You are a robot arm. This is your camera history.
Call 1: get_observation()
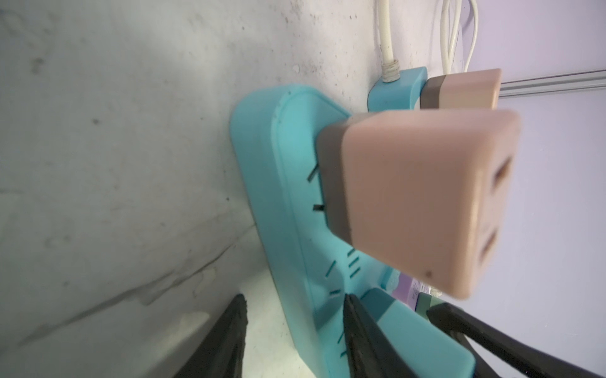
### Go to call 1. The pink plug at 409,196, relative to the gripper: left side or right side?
right

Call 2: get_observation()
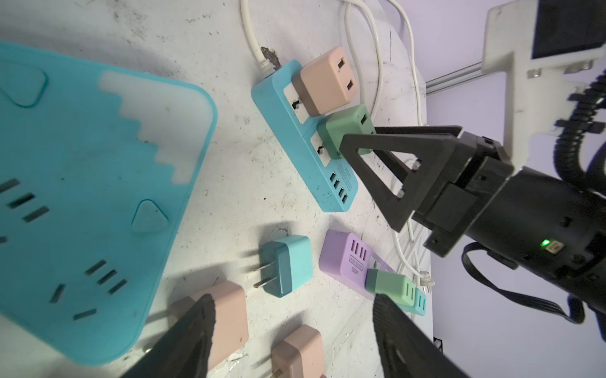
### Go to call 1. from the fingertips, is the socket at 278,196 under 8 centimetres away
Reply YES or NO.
YES

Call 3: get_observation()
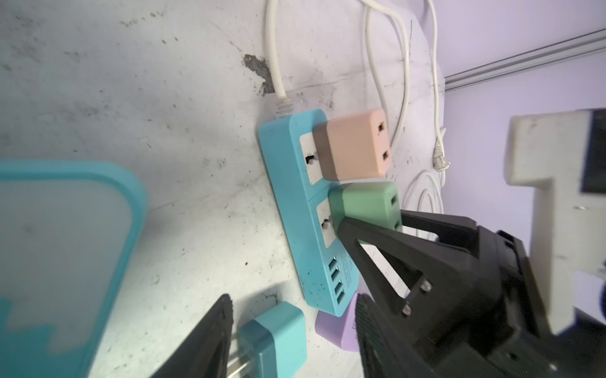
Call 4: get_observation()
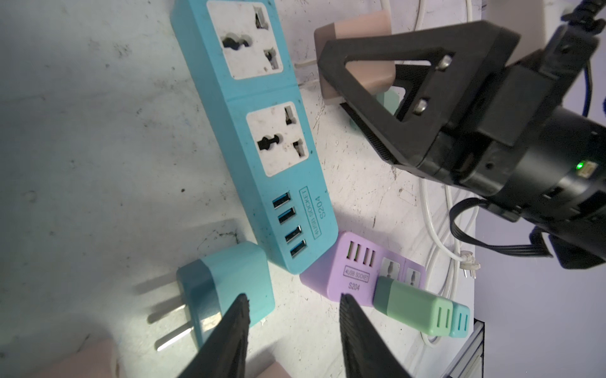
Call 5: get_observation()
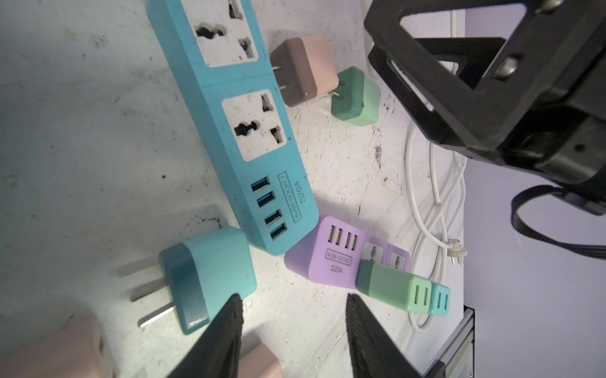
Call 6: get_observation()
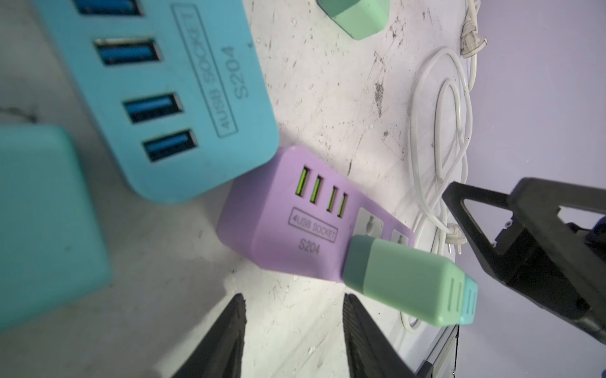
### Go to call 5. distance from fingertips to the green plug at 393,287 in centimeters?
about 10.3 centimetres

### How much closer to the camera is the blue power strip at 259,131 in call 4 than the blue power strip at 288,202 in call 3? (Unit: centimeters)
4.5 centimetres

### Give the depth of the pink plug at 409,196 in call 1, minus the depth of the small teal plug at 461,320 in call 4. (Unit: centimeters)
-13.3 centimetres

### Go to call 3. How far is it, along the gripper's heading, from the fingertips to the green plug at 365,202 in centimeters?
about 6.6 centimetres

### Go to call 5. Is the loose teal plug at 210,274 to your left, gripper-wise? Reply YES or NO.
YES

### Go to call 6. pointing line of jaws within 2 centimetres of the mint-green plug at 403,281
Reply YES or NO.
NO

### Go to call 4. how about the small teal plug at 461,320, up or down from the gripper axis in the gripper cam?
down

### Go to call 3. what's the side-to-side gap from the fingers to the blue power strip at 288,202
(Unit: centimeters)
left by 0.5 centimetres

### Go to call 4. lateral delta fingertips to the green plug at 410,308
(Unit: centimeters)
right by 8.5 centimetres

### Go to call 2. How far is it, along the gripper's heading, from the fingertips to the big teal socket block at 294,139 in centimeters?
about 14.5 centimetres

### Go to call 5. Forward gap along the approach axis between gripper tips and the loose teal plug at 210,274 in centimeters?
about 2.3 centimetres

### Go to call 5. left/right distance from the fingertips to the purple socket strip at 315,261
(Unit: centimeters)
right by 1.5 centimetres

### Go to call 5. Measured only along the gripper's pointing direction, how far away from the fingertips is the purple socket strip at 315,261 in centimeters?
about 5.7 centimetres

